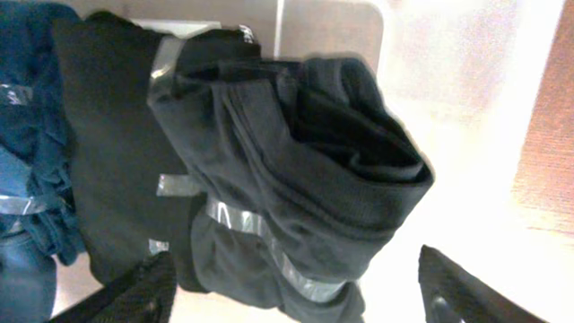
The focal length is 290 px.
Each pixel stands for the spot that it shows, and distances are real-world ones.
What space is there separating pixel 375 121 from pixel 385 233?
4.2 centimetres

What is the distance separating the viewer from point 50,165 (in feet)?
0.601

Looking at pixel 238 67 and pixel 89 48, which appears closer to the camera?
pixel 238 67

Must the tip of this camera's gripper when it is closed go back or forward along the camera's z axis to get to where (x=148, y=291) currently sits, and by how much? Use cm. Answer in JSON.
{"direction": "back", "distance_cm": 1.8}

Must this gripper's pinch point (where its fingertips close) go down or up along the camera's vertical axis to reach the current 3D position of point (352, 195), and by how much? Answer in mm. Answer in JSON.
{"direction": "up", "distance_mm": 23}

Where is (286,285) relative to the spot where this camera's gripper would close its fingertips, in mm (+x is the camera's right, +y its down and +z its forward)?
(1, 25, 44)

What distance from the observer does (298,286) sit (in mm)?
133

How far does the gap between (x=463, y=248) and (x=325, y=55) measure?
0.183 m

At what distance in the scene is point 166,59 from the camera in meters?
0.165

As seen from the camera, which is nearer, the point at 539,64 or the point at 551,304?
the point at 539,64

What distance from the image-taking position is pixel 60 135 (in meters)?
0.186

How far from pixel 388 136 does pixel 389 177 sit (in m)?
0.016

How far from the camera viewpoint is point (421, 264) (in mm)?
90

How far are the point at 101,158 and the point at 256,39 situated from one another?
0.128 metres

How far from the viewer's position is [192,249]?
0.175m

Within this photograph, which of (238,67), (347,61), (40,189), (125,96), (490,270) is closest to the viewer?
(347,61)

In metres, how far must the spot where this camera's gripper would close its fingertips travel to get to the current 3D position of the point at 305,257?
0.027

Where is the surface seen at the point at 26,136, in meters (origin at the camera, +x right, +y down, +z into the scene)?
(-0.152, -0.014, 0.170)

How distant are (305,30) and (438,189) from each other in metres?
0.153

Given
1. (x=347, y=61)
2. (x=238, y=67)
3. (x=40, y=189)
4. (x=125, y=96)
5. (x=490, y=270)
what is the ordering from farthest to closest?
(x=490, y=270) → (x=40, y=189) → (x=125, y=96) → (x=238, y=67) → (x=347, y=61)

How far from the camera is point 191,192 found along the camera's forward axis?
169 millimetres

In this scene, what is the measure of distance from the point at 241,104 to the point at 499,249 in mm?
232

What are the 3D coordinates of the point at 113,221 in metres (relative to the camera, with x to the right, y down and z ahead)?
(-0.108, 0.038, 0.182)

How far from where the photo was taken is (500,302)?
2.40 inches

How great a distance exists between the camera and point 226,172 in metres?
0.132

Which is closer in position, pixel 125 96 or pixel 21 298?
pixel 125 96

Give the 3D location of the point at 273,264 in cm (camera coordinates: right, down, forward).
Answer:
(-0.6, 5.1, 14.4)
